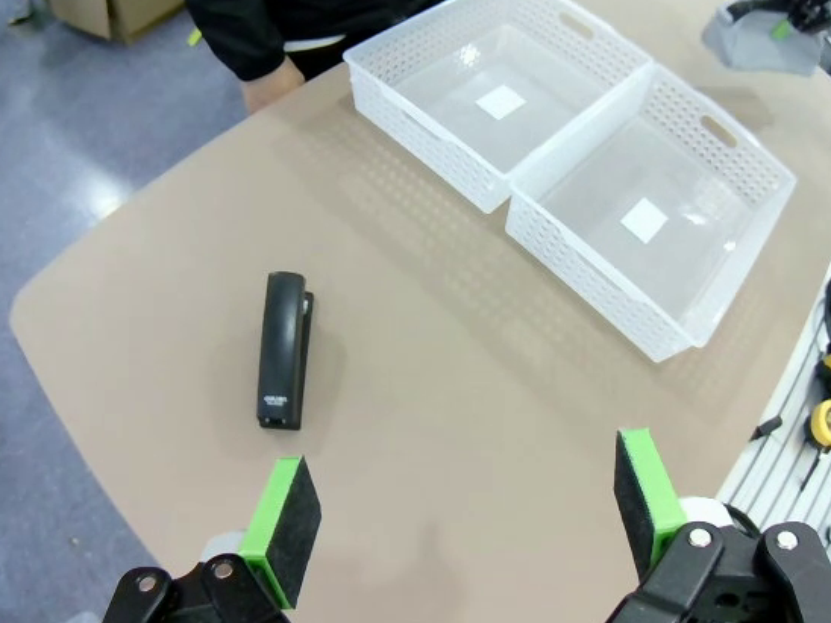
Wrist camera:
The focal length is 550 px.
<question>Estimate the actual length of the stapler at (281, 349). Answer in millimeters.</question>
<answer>117 millimeters</answer>
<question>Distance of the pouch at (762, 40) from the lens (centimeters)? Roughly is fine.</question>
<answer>58 centimeters</answer>
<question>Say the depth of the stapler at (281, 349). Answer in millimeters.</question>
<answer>398 millimeters</answer>
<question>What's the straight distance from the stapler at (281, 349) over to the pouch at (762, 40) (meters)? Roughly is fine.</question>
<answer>0.70 meters</answer>
